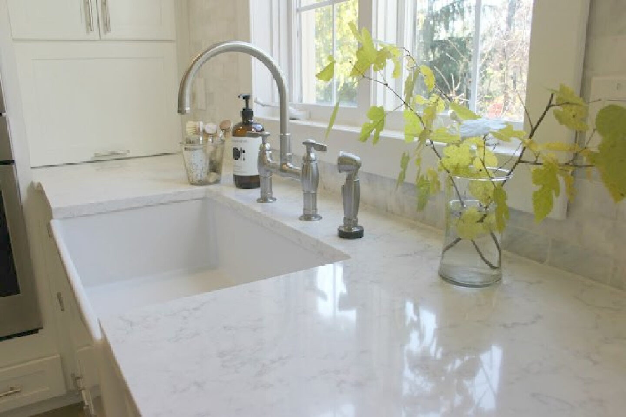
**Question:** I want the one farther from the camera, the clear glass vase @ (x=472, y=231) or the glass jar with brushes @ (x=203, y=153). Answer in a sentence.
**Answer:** Between the glass jar with brushes @ (x=203, y=153) and the clear glass vase @ (x=472, y=231), the one that lies farther from the camera is the glass jar with brushes.

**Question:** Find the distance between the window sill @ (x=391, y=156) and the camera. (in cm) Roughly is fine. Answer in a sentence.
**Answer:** The range from the camera to the window sill @ (x=391, y=156) is 157 cm.

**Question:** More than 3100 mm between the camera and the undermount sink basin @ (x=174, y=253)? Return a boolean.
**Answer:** False

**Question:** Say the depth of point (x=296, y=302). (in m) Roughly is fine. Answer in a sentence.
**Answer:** The camera sees point (x=296, y=302) at a depth of 1.24 m.

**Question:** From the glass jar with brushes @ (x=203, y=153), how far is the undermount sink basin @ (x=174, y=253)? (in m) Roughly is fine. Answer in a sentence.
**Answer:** The vector from the glass jar with brushes @ (x=203, y=153) to the undermount sink basin @ (x=174, y=253) has a length of 0.23 m.

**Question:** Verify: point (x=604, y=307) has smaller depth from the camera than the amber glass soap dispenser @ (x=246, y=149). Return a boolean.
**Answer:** True

